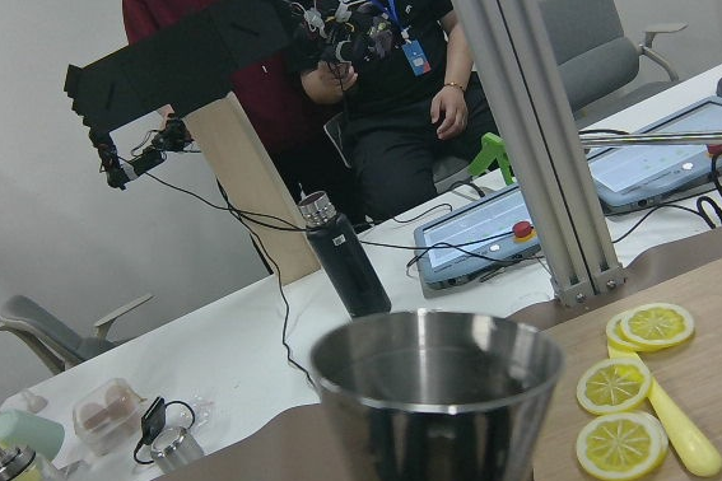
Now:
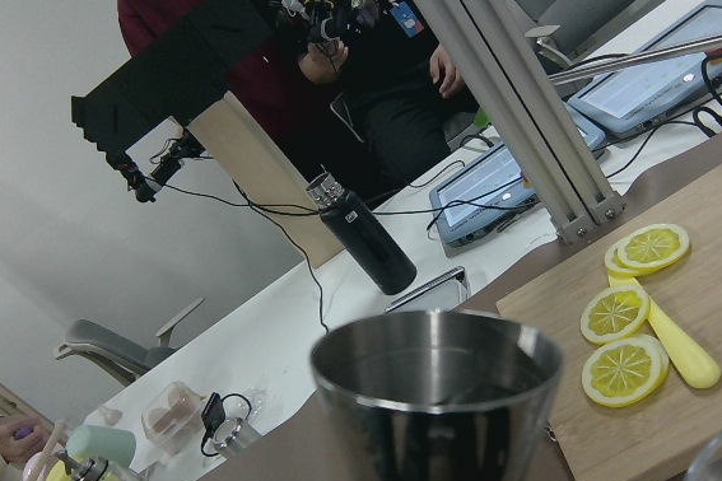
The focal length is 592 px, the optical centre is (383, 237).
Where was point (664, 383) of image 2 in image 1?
[661, 465]
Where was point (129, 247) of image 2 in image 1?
[84, 229]
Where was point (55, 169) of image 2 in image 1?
[23, 135]
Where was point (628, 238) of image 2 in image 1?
[632, 312]
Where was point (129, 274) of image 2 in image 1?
[78, 256]
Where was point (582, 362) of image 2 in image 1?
[577, 429]
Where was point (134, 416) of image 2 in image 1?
[62, 407]
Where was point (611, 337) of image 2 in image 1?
[609, 409]
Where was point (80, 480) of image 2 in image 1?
[1, 469]
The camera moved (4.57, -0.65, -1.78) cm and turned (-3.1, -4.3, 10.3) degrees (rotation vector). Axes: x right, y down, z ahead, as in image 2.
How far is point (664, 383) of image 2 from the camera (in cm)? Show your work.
Same point in image 1: (661, 465)
Lens distortion: small
With the camera's turn undone = (661, 465) rotated by (3.1, 4.3, -10.3) degrees = (747, 379)
Shift in x = 747 - 664 = 83 px
Pixels from centre = 747 - 383 = 364 px
Depth = (focal length × move right - pixels from centre × move ahead) / shift = (592 × 4.57 - 364 × (-1.78)) / 83 = (2705.44 - (-647.92)) / 83 = 3353.36 / 83 = 40.4 cm
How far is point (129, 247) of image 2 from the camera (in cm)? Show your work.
Same point in image 1: (84, 229)
Lens distortion: small
With the camera's turn undone = (84, 229) rotated by (3.1, 4.3, -10.3) degrees = (138, 246)
Shift in x = 138 - 129 = 9 px, too small to triangulate
Depth ≈ 255.1 cm
